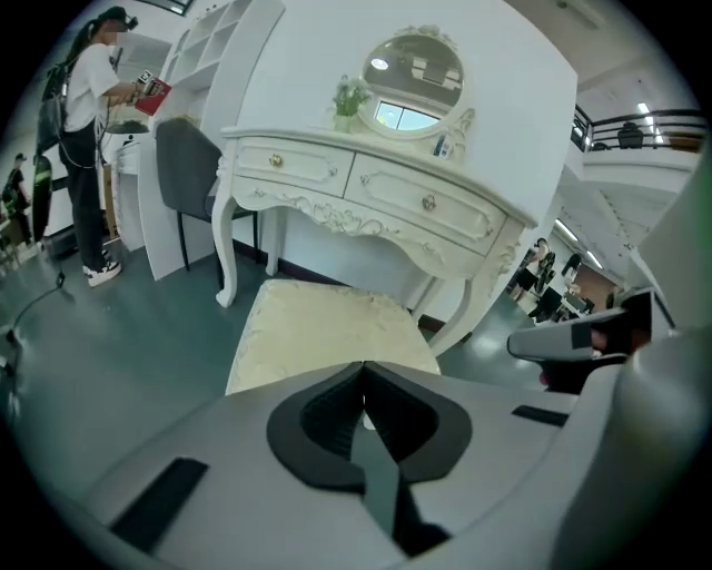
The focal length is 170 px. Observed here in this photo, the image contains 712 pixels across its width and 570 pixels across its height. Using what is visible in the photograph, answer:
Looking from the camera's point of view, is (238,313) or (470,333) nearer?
(238,313)

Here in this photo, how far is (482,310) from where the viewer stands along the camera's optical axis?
0.408 m

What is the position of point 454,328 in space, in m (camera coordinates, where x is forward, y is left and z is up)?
(0.456, -0.291, -0.138)

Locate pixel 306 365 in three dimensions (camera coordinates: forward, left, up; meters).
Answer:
(0.214, 0.070, -0.115)

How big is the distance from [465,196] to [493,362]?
1.195 meters

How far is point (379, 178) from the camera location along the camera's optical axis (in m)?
0.349

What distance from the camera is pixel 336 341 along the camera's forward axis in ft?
0.859

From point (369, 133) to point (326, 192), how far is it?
1.524ft

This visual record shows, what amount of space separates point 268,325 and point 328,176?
0.362 metres

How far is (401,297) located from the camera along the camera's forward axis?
0.963m

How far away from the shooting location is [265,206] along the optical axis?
0.427 m

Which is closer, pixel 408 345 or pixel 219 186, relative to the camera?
pixel 408 345

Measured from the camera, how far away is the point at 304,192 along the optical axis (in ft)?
1.310

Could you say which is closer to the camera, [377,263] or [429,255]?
[429,255]

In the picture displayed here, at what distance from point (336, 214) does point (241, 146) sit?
0.360 m

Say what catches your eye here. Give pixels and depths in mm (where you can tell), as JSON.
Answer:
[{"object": "person", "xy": [88, 135]}, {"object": "dressing table", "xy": [367, 184], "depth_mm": 363}, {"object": "oval mirror", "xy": [414, 70]}, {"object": "small plant", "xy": [350, 99]}, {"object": "dark chair", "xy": [187, 179]}]

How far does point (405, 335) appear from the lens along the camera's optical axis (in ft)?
1.035

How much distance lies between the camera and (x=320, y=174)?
14.67 inches
